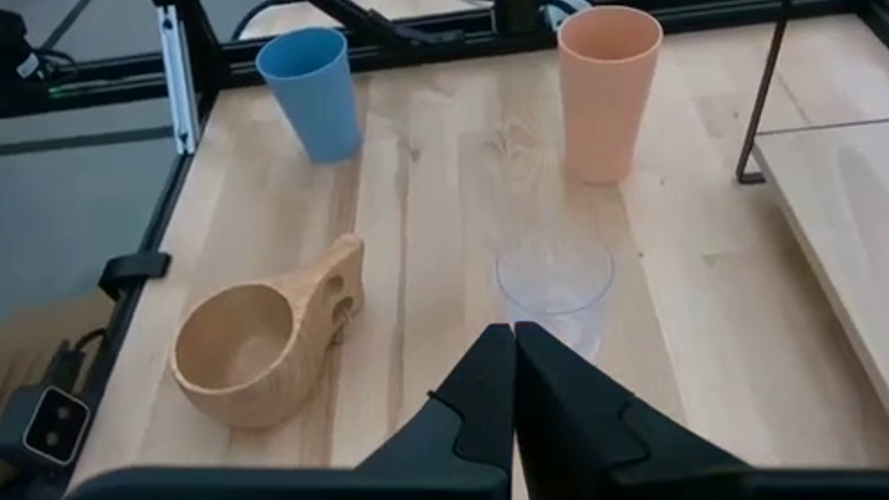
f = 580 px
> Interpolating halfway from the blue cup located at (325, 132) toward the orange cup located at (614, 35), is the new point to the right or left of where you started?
Right
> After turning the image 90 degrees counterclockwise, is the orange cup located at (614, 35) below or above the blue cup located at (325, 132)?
Above
